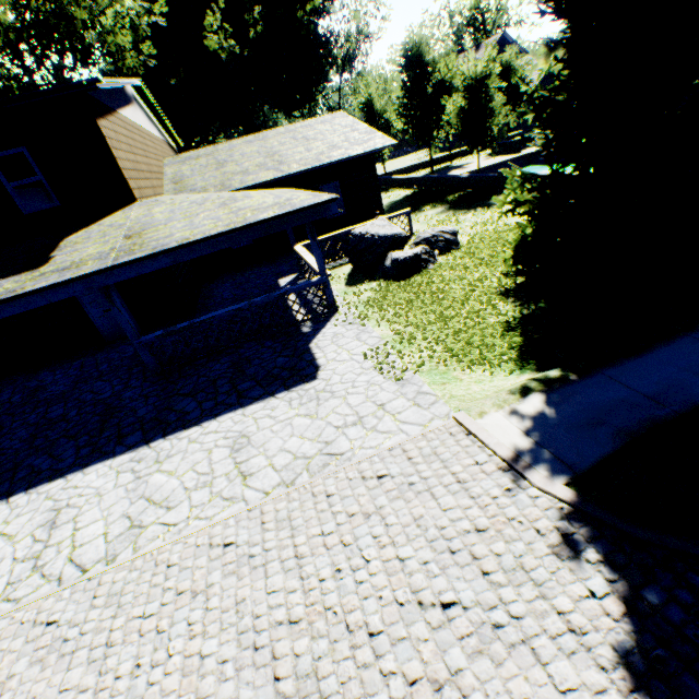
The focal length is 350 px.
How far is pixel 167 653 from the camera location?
3.48 meters

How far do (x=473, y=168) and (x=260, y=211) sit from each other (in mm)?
25544

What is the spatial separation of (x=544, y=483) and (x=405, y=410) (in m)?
2.25

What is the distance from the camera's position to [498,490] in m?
4.09

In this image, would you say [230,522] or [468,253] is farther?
[468,253]

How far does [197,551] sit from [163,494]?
1.44 metres

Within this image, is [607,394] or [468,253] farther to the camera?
[468,253]

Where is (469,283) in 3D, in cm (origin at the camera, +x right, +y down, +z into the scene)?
(316, -175, 924)

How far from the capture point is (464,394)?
572 cm

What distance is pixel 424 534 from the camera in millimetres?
3865

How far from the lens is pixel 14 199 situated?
1028cm

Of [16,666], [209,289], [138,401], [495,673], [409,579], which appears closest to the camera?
[495,673]

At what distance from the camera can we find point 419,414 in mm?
5582

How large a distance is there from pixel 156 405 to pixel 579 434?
8.04 m

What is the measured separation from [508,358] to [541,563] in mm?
3547

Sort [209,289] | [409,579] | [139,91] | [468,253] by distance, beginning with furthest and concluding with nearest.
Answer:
[139,91] > [209,289] > [468,253] > [409,579]

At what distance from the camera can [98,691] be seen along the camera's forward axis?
11.0 ft

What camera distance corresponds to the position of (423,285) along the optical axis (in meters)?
9.91

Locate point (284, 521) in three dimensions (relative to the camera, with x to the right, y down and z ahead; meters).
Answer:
(-0.83, 2.21, 4.48)

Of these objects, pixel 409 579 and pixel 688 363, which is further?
pixel 688 363

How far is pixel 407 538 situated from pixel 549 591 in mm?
1368

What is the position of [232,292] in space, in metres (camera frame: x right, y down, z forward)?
(-4.82, -2.35, 14.34)

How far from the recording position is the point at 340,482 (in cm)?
481
